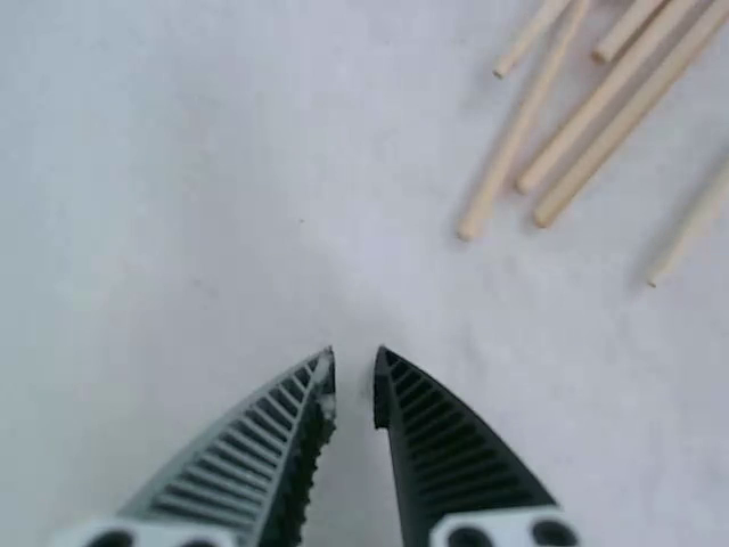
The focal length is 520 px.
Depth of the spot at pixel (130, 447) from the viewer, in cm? Roughly 17.8 cm from the viewpoint.
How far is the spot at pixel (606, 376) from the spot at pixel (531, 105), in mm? Best guess: 80 mm.
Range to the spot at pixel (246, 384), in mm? The spot at pixel (246, 384) sits about 169 mm away.
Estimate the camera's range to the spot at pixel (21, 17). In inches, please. 7.6 in from the camera.
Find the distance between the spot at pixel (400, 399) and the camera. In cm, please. It's about 11.9 cm away.
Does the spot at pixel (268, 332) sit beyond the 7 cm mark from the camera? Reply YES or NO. YES.
